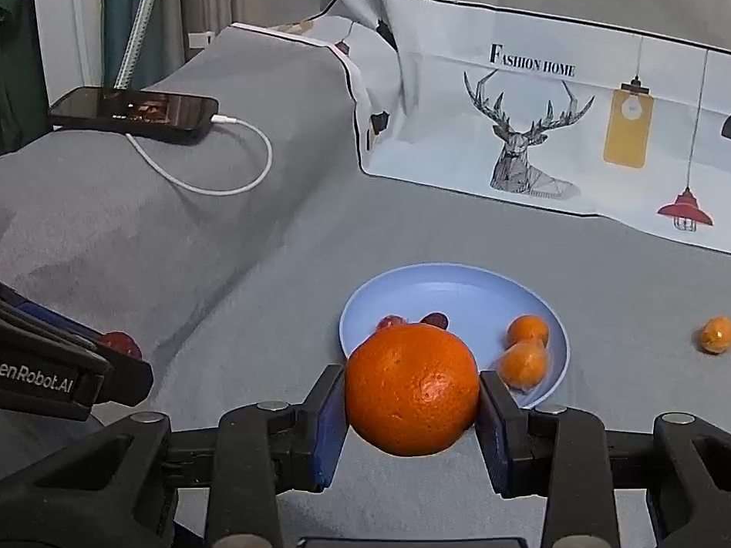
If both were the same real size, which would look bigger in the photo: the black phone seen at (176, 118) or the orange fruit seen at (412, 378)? The orange fruit.
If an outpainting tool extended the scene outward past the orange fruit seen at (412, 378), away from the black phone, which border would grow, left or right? Right.
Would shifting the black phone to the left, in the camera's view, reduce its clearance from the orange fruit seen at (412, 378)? No.
